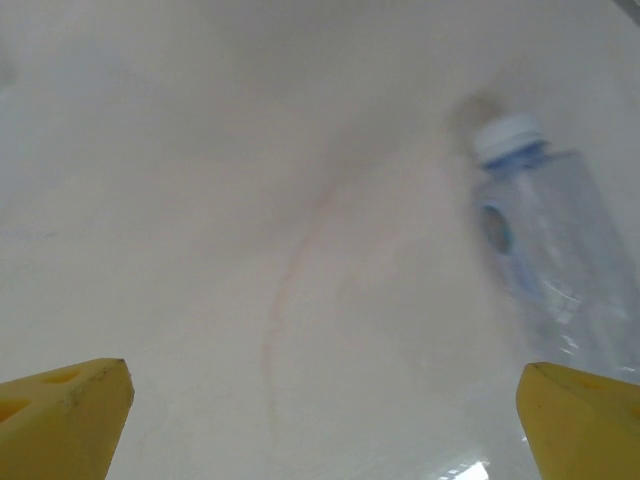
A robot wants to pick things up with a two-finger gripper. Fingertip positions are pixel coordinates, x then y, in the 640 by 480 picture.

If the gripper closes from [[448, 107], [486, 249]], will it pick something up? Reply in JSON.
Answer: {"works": false, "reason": "slips"}

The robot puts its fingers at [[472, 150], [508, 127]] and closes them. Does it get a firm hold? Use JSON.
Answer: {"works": false, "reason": "too_narrow"}

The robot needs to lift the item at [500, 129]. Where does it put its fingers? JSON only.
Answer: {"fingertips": [[492, 98], [517, 246]]}

